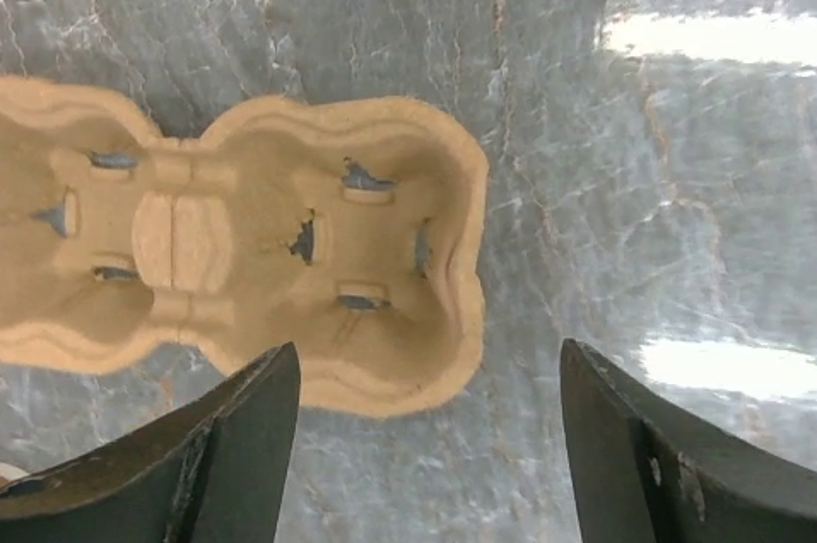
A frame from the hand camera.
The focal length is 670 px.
**Question:** The gripper needs to line up with the brown pulp cup carrier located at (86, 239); what side-to-side move does that take? Give it in mm. Use signs: + is right.
**Answer:** -145

**Question:** Estimate how much forward motion is left before the fingertips draw level with the brown pulp cup carrier. Give it in mm.
**Answer:** 111

